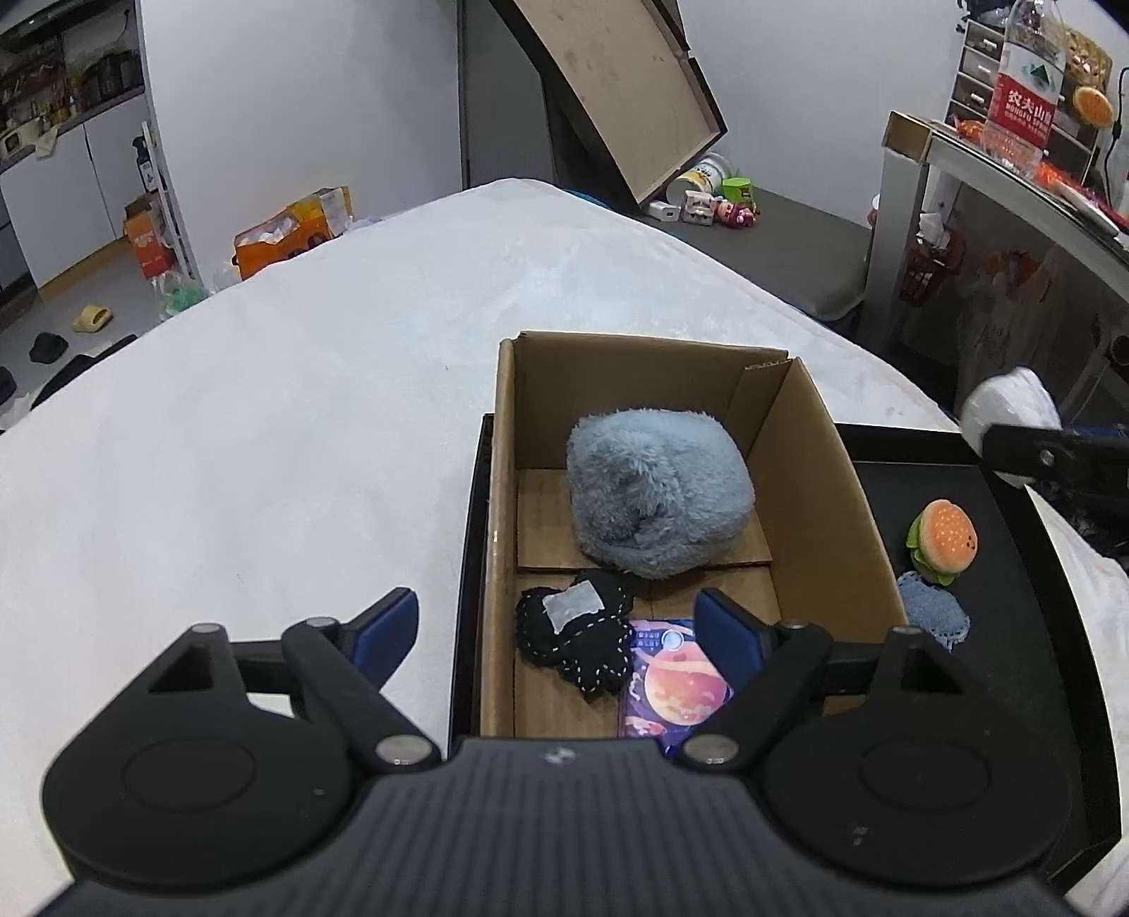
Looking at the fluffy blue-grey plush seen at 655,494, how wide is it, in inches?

~3.4 in

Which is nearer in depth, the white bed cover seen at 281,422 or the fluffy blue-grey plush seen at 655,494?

the fluffy blue-grey plush

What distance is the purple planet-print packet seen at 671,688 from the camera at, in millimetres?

~204 mm

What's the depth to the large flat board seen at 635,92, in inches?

~25.3 in

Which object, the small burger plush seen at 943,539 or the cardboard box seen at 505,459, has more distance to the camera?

the small burger plush

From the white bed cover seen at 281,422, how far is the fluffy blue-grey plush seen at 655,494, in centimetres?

~28.5 cm

